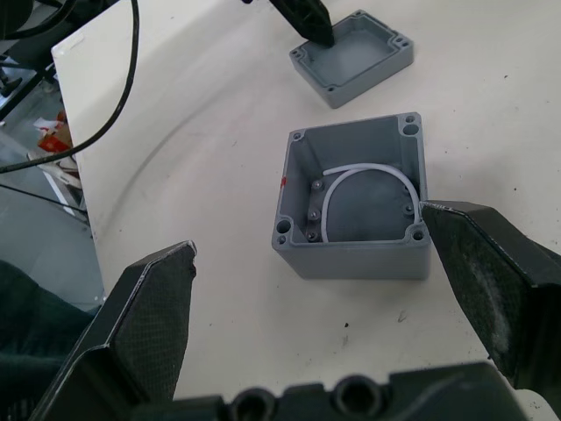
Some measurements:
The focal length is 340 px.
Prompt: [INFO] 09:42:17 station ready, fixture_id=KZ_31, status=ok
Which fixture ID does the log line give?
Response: KZ_31

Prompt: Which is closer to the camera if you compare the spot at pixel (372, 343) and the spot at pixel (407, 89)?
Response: spot at pixel (372, 343)

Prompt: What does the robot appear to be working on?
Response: Assembling or closing an enclosure

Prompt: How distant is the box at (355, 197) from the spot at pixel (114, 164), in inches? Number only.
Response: 8.4

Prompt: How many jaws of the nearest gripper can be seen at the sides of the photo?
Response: Two

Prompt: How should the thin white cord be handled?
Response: Grip it gently, without kinking it

